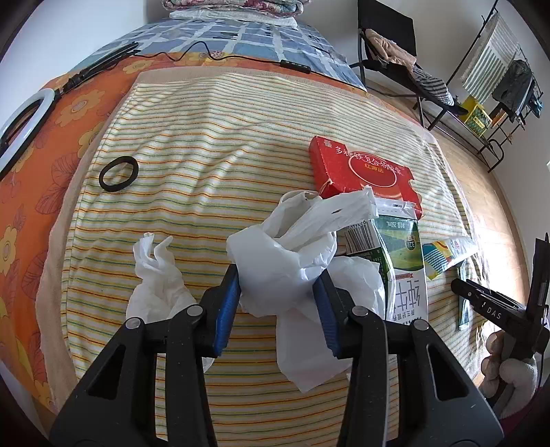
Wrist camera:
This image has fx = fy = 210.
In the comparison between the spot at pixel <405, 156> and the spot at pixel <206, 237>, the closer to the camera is the spot at pixel <206, 237>.
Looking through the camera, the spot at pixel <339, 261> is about 4.6 inches away.
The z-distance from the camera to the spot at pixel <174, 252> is 5.5 inches.
